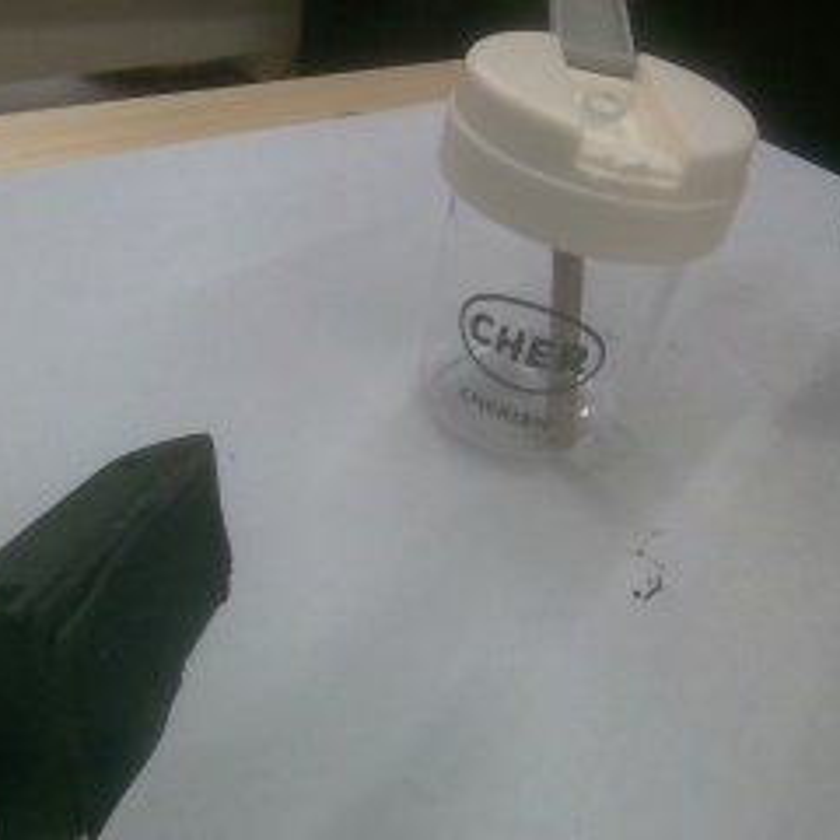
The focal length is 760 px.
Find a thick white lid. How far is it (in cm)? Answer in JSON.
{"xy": [593, 159], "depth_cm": 17.0}
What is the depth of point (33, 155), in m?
0.38
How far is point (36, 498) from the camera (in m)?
0.20
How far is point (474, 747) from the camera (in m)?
0.18
